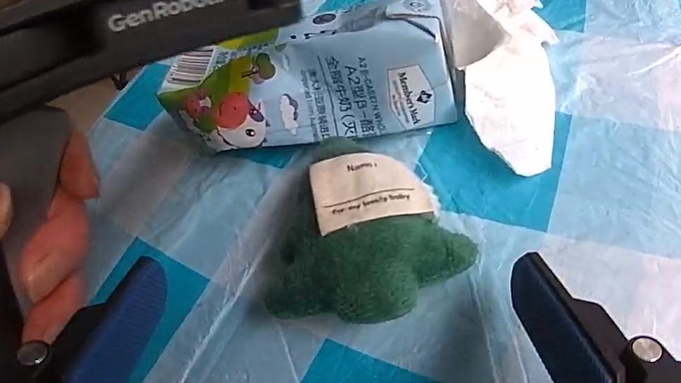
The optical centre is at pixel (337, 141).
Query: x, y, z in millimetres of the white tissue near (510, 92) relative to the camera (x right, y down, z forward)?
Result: (66, -19, 158)
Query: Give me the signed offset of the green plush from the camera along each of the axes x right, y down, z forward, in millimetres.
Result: (7, 35, 113)
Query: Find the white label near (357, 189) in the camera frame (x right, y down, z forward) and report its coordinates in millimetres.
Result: (6, 15, 133)
